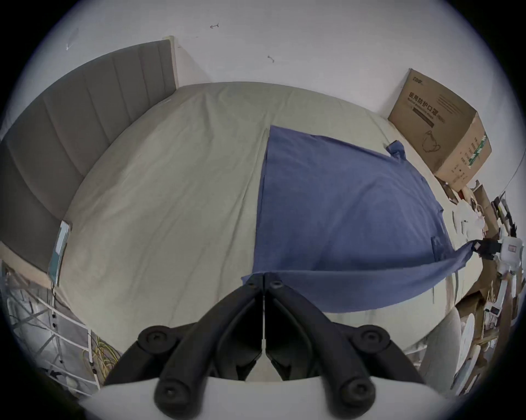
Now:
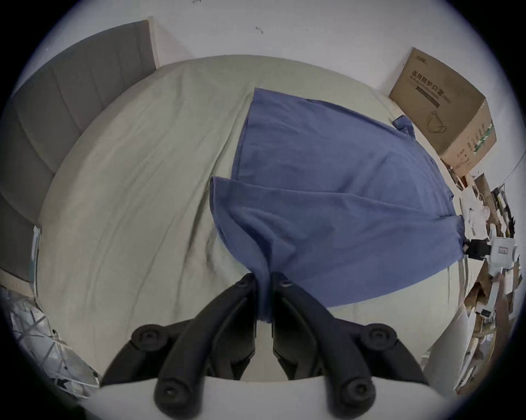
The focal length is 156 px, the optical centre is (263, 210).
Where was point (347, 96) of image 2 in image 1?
[346, 127]
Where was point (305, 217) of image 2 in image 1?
[308, 227]
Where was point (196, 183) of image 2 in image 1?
[233, 202]
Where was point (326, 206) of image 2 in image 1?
[322, 220]
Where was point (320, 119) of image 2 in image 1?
[321, 153]
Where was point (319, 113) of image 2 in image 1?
[320, 147]
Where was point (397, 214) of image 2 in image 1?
[379, 226]
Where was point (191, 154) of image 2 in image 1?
[227, 180]
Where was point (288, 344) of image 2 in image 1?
on the gripper
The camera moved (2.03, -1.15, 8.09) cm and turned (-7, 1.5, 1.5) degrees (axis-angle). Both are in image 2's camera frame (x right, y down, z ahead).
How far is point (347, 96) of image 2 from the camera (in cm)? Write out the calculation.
Match in image 1: (346, 127)
Lens distortion: too large to triangulate
Depth ≈ 36.7 cm
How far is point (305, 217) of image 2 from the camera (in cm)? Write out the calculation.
Match in image 1: (308, 227)
Lens distortion: small
With the camera's turn undone = (308, 227) rotated by (7, -1.5, -1.5) degrees = (304, 207)
Disparity in y = 207 − 217 = -10 px
Pixels from centre = 207 − 210 = -3 px
Depth = (focal length × move down − pixels from centre × move ahead) ÷ disparity = (156 × (-1.15) − (-3) × 8.09) ÷ (-10) = (-179.4 − (-24.27)) ÷ (-10) = -155.13 ÷ (-10) = 15.5 cm
